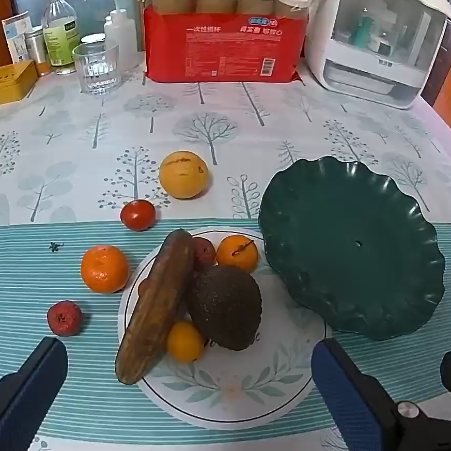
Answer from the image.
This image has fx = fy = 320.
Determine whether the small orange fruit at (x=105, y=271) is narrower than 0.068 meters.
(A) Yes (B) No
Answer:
A
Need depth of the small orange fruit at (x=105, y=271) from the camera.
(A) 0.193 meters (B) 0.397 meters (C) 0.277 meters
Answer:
C
